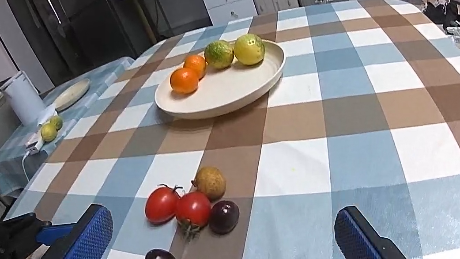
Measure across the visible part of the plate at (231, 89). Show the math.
Actual size: about 17.9 cm
Edge pixels: (162, 109), (284, 62)
Size in pixels = sqrt((284 - 162)^2 + (109 - 62)^2) = 131 px
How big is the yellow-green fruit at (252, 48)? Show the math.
Actual size: about 4.5 cm
Edge pixels: (235, 54), (264, 45)
Size in pixels = sqrt((264 - 235)^2 + (54 - 45)^2) = 30 px
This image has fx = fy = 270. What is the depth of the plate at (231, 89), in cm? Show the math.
Depth = focal length * actual size / size in pixels = 270 * 17.9 / 131 = 36.9 cm
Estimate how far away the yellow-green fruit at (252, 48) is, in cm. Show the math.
Depth = focal length * actual size / size in pixels = 270 * 4.5 / 30 = 40.5 cm
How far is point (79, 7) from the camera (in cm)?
184.0
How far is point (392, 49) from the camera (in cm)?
32.0
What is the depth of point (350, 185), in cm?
19.5
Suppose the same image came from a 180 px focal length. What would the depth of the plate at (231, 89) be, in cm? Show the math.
Depth = focal length * actual size / size in pixels = 180 * 17.9 / 131 = 24.6 cm
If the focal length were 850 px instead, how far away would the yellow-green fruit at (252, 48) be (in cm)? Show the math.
Depth = focal length * actual size / size in pixels = 850 * 4.5 / 30 = 127.5 cm
